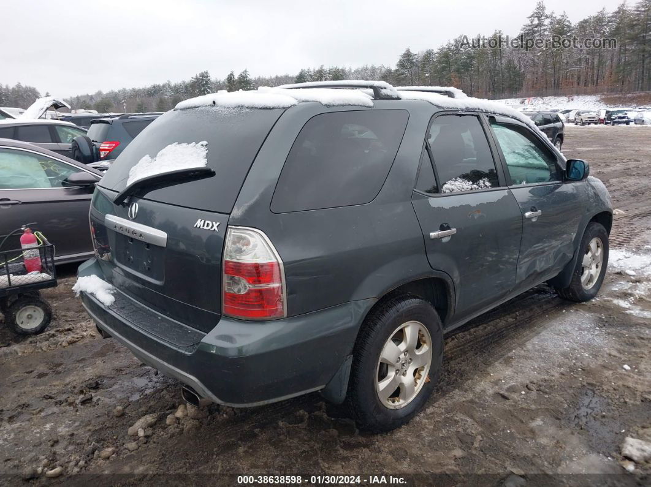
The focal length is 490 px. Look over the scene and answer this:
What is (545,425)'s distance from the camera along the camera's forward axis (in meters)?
2.89

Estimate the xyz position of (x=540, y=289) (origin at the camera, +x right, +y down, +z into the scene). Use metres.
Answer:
(2.25, 0.48, 5.12)

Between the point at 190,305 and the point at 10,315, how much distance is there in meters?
2.55

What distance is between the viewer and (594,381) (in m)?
3.36

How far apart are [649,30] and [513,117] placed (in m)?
94.6

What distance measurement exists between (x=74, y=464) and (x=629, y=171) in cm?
1483

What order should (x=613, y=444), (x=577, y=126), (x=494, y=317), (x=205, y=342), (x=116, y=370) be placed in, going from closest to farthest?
(x=205, y=342)
(x=613, y=444)
(x=116, y=370)
(x=494, y=317)
(x=577, y=126)

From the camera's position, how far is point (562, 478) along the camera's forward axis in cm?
247

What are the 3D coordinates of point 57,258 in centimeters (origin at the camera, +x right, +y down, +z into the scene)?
(-281, 15, 512)

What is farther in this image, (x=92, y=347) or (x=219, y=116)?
(x=92, y=347)

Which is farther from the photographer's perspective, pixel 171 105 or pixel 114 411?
pixel 171 105

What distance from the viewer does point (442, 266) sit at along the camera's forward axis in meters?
2.86

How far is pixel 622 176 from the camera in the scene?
12453 millimetres

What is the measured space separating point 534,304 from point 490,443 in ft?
7.58

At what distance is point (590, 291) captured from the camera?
4703 mm

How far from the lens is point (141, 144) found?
306 centimetres

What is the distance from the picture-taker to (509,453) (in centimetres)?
266

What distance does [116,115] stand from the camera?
16094 millimetres

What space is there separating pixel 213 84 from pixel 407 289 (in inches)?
1784

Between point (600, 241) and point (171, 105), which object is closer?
point (600, 241)

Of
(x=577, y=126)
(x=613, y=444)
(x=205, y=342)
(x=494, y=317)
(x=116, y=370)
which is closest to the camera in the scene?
(x=205, y=342)

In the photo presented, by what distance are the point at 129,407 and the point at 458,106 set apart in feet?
9.46

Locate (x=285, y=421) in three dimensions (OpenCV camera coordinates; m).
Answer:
(-0.24, 1.06, 2.91)
